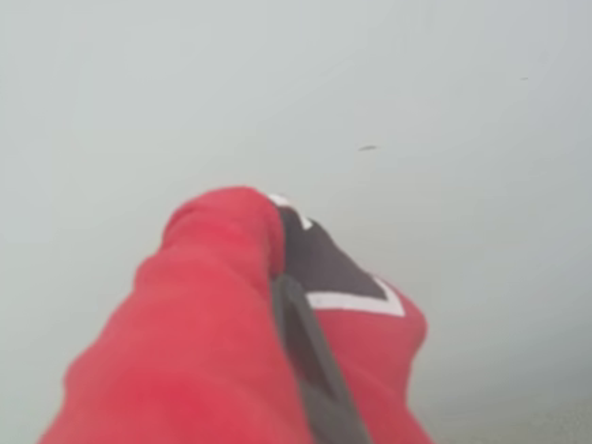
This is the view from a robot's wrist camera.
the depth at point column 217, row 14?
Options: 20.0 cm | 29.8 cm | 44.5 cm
44.5 cm

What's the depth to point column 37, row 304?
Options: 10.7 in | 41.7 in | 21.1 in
21.1 in

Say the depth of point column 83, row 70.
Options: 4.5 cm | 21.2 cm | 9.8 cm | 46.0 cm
46.0 cm

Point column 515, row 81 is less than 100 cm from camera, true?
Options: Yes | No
Yes

